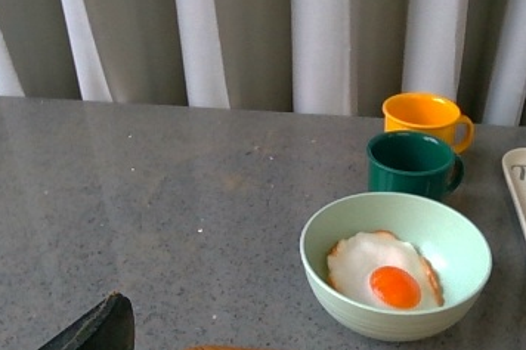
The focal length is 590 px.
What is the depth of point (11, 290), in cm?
44.7
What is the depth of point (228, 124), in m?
0.689
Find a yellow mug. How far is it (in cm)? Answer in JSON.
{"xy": [426, 112], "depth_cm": 61.3}
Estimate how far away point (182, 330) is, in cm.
41.1
